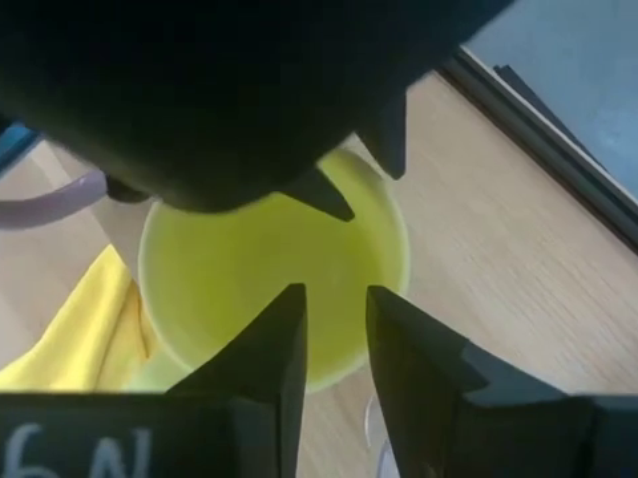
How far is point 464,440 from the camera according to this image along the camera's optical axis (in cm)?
5.7

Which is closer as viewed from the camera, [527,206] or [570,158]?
[527,206]

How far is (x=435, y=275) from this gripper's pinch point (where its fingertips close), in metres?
0.12

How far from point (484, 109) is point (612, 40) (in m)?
1.29

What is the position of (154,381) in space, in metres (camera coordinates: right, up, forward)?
(-0.135, -0.118, 0.347)

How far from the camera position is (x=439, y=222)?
0.22 m

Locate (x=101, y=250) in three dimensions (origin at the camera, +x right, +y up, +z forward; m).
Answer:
(-0.195, -0.010, 0.378)

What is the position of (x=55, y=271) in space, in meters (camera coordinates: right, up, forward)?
(-0.237, -0.029, 0.376)

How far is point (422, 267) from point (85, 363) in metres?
0.27

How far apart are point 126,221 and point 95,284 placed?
5.65 inches

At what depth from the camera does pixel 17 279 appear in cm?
37.6

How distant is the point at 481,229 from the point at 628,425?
0.20 m

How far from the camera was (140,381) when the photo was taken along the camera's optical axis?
34.8 centimetres

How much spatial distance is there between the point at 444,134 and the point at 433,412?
0.622 feet

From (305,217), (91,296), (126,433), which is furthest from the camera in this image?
(91,296)

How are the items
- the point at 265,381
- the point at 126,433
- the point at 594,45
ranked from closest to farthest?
1. the point at 126,433
2. the point at 265,381
3. the point at 594,45

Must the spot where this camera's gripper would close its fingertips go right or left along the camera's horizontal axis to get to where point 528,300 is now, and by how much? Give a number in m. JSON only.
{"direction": "right", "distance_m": 0.097}

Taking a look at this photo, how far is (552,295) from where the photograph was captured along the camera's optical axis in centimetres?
21.5

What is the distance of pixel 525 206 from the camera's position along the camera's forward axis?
223 mm

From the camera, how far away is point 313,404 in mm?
211

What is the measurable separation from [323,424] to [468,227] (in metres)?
0.12

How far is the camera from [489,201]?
0.735ft

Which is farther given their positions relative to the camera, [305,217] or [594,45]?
[594,45]

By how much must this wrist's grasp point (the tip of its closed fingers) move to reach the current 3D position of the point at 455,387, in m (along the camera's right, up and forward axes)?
(0.012, -0.002, -0.050)

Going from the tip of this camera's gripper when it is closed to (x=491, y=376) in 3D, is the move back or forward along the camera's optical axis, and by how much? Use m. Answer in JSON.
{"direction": "back", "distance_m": 0.047}

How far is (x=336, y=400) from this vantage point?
0.21 metres

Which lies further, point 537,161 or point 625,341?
point 537,161
